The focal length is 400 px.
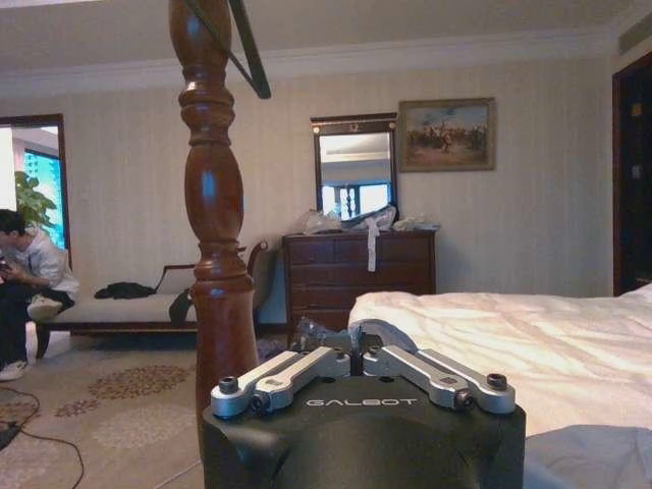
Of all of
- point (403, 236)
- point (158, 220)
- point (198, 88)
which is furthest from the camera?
point (158, 220)

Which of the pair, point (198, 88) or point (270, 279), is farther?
point (270, 279)

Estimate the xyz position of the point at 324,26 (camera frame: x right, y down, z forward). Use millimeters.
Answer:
(-28, -1756, 3143)

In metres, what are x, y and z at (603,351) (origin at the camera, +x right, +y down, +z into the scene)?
(0.583, 0.216, 0.842)

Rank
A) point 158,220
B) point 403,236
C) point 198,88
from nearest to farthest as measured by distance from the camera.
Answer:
1. point 198,88
2. point 403,236
3. point 158,220

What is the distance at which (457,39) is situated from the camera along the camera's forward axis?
3.42 meters

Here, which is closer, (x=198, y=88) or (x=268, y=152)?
(x=198, y=88)

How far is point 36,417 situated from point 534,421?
7.948 ft

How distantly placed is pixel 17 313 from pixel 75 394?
0.84 m

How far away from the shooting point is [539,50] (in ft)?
11.10

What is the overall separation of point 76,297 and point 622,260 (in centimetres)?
442.2

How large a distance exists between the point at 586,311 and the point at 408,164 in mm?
2429

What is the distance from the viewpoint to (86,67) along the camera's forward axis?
3690 mm

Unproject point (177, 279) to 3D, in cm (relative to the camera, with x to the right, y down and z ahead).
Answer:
(-136.3, 27.0, 363.7)

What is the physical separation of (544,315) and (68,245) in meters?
4.09

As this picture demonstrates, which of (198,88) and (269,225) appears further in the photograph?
(269,225)

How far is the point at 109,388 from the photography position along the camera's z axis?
242.5cm

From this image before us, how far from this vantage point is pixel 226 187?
0.56 meters

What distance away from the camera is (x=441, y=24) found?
317.4 centimetres

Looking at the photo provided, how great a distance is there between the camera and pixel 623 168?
3.24 metres

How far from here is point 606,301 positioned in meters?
1.51

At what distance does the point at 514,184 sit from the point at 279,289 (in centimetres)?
224.9

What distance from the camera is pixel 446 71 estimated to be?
3453mm
